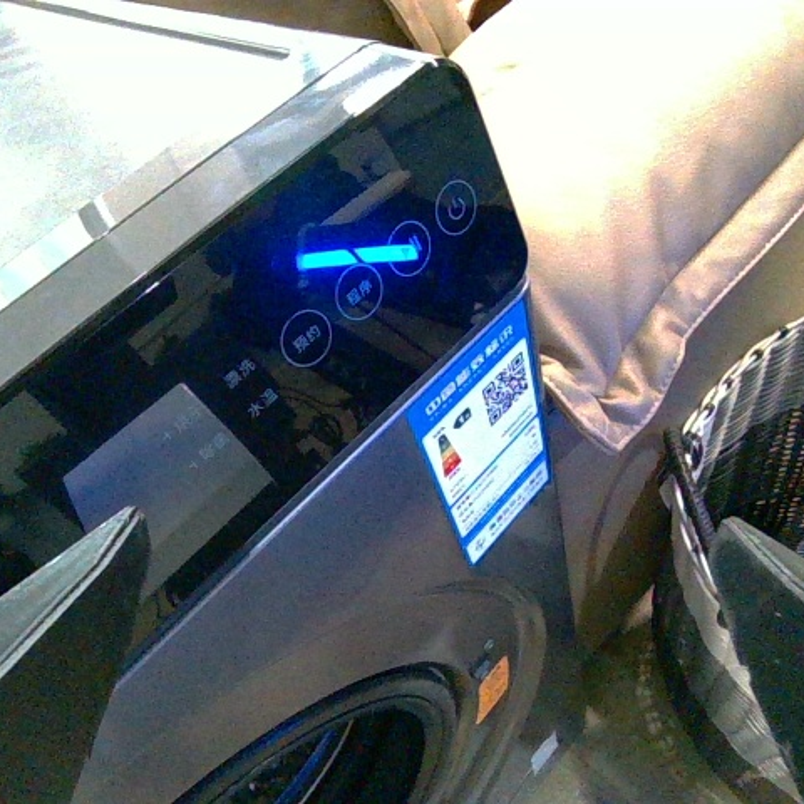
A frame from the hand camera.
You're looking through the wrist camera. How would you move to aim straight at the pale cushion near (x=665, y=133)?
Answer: To face the pale cushion near (x=665, y=133) head-on, the hand should translate 162 millimetres right and 16 millimetres up.
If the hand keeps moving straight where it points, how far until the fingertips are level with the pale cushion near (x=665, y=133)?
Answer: Moving straight along its axis, the tool tip reaches the level of the pale cushion near (x=665, y=133) after 322 millimetres.
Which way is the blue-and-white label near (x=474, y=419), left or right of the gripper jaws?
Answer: Relative to the end effector, the blue-and-white label near (x=474, y=419) falls on the right.
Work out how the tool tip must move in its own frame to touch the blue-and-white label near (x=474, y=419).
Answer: Using the gripper's own axes, the move from the fingertips to the blue-and-white label near (x=474, y=419) is 38 millimetres right, 79 millimetres down and 166 millimetres forward.
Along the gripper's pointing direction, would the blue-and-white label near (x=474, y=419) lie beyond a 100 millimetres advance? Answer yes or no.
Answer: Yes
